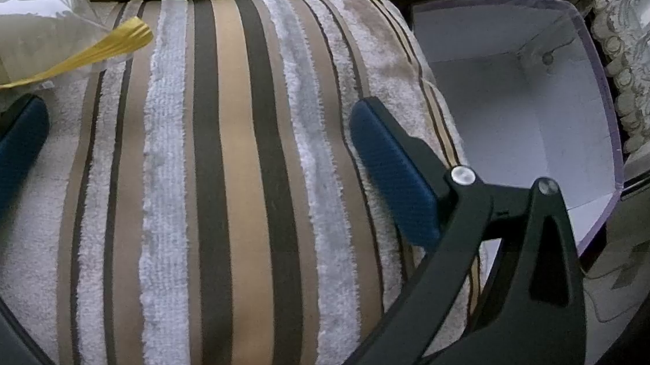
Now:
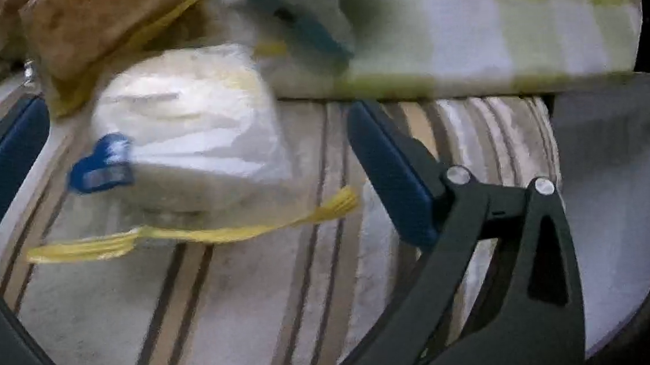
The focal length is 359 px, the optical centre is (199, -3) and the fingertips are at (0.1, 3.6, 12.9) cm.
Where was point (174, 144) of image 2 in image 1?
out of view
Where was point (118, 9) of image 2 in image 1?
out of view
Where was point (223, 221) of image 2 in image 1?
[18, 72]
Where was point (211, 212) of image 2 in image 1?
[4, 64]
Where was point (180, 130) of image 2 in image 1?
out of view
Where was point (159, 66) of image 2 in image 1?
out of view
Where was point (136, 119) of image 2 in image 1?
out of view
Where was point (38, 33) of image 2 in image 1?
out of view
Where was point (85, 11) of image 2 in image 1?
out of view
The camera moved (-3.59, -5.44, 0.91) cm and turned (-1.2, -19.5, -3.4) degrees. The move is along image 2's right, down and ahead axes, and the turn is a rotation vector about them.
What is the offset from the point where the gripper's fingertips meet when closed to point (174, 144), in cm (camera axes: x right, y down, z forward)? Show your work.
Match in image 1: out of view, so can't triangulate
Depth ≈ 11.2 cm
Right of the camera ≈ -0.8 cm
Down from the camera ≈ 4.9 cm
From the fingertips = (right, down, depth) - fingertips = (-0.8, 4.9, 11.2) - (0.1, 3.6, 12.9) = (-0.9, 1.3, -1.7) cm
Is that point where the fingertips would close? yes
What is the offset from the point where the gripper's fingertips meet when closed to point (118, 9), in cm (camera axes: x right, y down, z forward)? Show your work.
Match in image 1: out of view, so can't triangulate
Depth ≈ 15.4 cm
Right of the camera = (x - centre x) * depth / focal length = (118 - 199) * 15.4 / 359 = -3.5 cm
Down from the camera = (y - centre y) * depth / focal length = (9 - (-3)) * 15.4 / 359 = 0.5 cm
From the fingertips = (right, down, depth) - fingertips = (-3.5, 0.5, 15.4) - (0.1, 3.6, 12.9) = (-3.6, -3.1, 2.5) cm
Is that point where the fingertips would close? no
